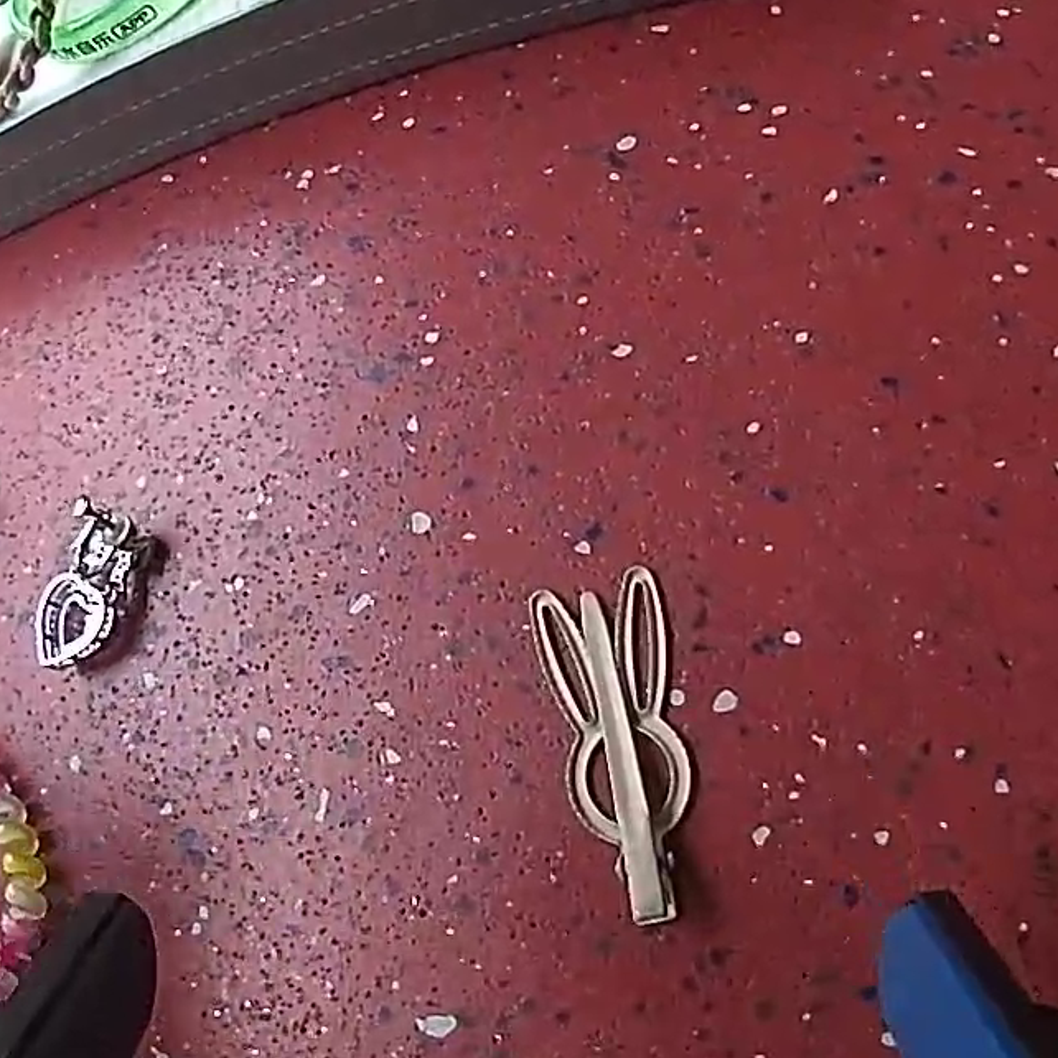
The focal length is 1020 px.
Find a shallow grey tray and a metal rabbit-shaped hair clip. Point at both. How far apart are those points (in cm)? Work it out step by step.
Shallow grey tray: at (333, 4), depth ≈ 17.4 cm
Metal rabbit-shaped hair clip: at (607, 679), depth ≈ 16.1 cm
Offset across the image ≈ 14.4 cm
Depth offset = 17.4 - 16.1 = 1.3 cm
Distance = √(offset across the image² + depth offset²) = √(14.4² + 1.3²) = 14.5 cm
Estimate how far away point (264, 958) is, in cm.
16.9
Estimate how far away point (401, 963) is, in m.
0.162
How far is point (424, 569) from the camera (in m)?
0.175
